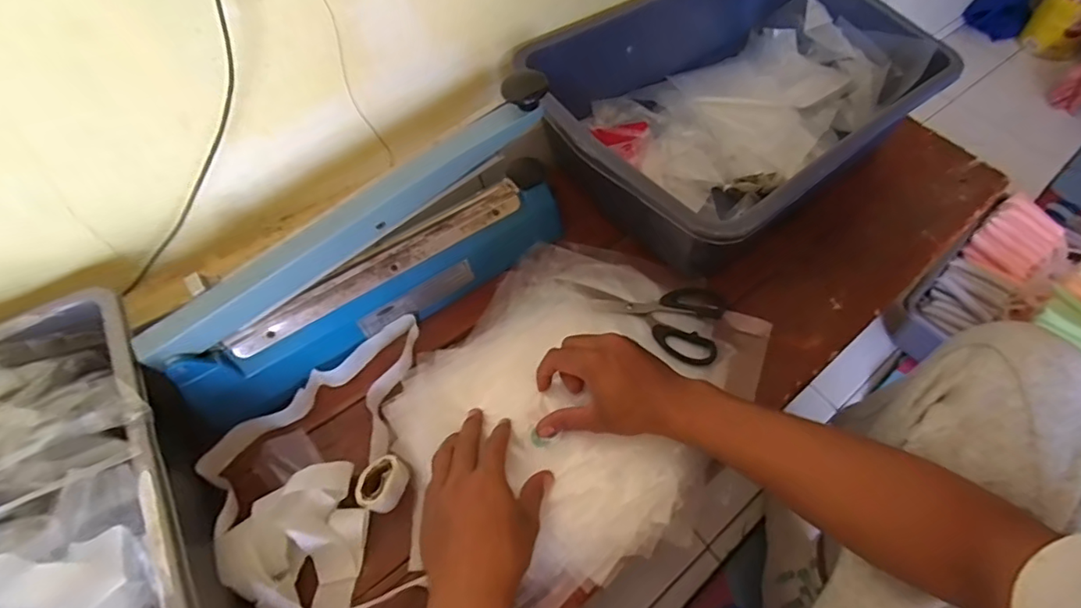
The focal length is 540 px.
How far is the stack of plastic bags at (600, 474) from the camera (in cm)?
54.8
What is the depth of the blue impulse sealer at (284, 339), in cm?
52.1
